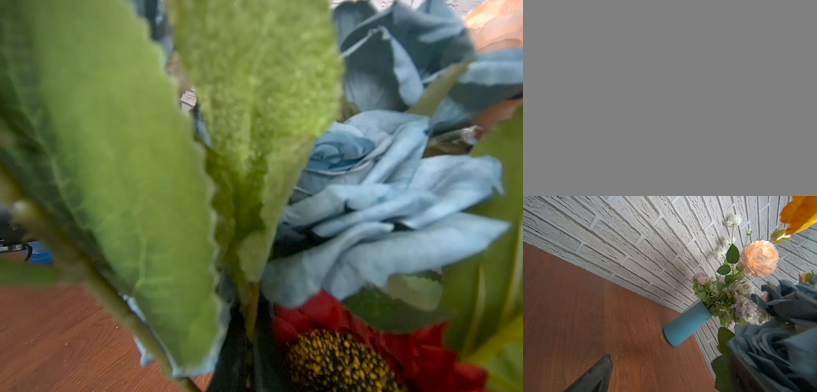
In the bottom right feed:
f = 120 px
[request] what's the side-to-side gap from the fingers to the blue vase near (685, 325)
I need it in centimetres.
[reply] Close to 6.6 cm to the right.
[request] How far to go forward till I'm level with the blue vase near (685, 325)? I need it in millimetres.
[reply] 312 mm more.
